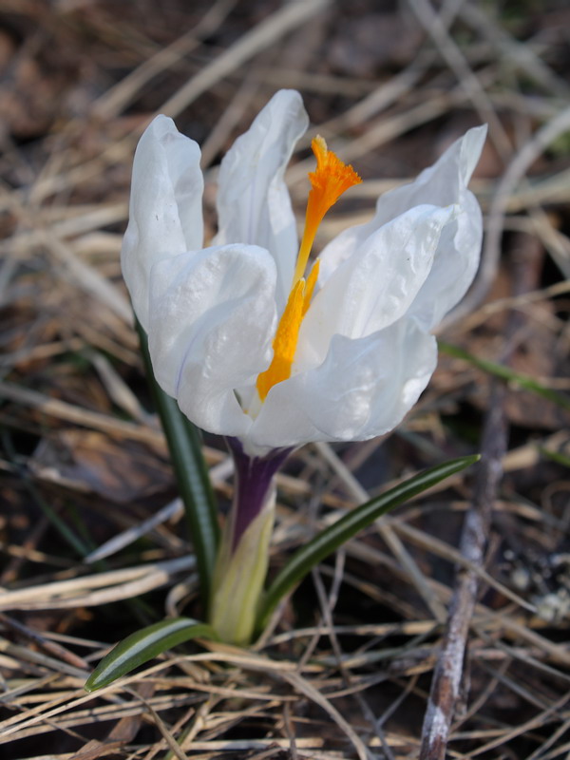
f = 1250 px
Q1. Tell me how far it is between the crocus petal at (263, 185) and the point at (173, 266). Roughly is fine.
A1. That's roughly 0.05 m.

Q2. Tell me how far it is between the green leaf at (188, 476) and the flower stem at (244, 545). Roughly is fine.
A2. That's roughly 0.02 m.

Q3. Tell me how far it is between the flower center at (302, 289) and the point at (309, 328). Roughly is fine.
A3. That's roughly 0.01 m.

